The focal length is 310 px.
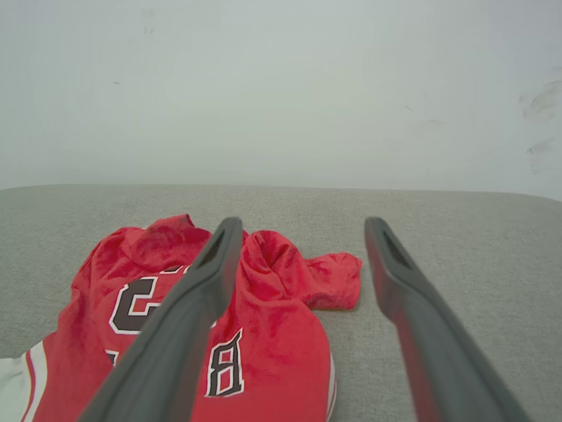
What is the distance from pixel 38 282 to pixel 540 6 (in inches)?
31.75

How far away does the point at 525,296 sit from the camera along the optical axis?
0.28 m

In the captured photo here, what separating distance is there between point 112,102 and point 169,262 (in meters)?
0.53

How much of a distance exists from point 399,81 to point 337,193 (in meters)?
0.25

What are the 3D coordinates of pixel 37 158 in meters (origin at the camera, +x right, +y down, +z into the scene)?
(-0.628, -0.137, 0.821)

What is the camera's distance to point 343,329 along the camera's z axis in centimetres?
26.9

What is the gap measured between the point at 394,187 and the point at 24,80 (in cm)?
86.5

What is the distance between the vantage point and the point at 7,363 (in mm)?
276

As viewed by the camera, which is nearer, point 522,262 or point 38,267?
point 522,262

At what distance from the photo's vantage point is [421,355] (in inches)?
2.64

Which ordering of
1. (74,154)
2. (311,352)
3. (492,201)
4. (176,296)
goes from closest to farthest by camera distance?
(176,296) < (311,352) < (492,201) < (74,154)

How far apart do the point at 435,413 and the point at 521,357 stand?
253 millimetres

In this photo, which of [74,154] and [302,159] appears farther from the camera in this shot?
[74,154]

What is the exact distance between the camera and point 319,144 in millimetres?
646

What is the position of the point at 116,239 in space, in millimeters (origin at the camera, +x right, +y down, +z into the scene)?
(-188, 33, 365)

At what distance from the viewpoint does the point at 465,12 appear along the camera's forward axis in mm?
480

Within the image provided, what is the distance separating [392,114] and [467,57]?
0.503 ft

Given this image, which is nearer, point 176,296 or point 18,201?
point 176,296

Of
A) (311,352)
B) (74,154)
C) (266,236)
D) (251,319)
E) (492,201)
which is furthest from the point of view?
(74,154)

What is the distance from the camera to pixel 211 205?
47.4 cm

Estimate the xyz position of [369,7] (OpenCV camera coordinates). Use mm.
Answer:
(149, -344, 506)

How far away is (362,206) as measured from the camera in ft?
1.46

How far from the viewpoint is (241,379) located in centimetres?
22.0
